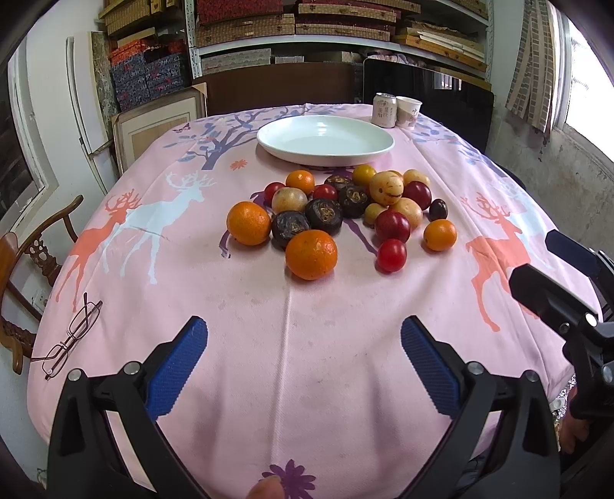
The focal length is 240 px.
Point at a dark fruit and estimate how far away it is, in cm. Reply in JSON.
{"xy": [325, 215], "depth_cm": 24.8}
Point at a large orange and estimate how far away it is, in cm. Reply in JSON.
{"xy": [312, 250], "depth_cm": 19.7}
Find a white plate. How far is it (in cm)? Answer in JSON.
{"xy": [312, 141], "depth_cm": 43.7}
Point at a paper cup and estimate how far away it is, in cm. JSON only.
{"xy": [408, 109], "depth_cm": 48.9}
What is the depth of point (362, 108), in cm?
65.2
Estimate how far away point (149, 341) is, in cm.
16.5
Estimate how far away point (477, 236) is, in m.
0.25
